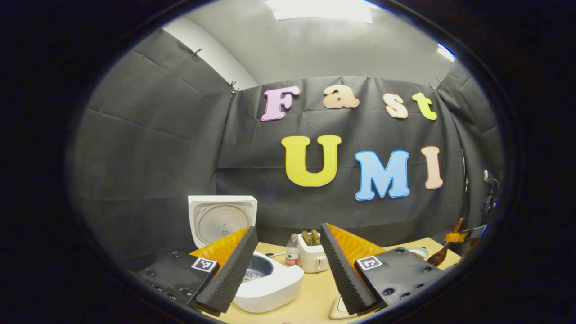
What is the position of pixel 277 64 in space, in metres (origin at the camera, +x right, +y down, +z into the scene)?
(-0.210, -2.039, 1.999)

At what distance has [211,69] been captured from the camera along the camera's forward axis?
2.852 feet

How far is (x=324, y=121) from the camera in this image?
0.85 m

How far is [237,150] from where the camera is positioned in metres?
1.00

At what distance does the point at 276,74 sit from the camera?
2.27 m

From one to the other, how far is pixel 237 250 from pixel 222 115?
4.175 ft

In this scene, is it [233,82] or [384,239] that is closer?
[384,239]

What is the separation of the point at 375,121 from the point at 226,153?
1082mm

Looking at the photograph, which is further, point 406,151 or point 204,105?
point 204,105

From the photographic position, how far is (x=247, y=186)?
90.1cm

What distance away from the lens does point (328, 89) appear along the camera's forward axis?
0.89m

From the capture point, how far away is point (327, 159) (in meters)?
0.79

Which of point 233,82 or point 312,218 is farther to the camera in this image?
point 233,82

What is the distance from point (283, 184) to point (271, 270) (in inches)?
21.57

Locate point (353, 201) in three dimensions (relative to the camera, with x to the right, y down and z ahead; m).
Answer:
(0.348, 0.235, 0.697)

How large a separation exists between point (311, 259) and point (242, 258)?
54.7cm

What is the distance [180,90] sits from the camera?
24.17 inches

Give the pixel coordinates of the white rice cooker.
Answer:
[274,283]
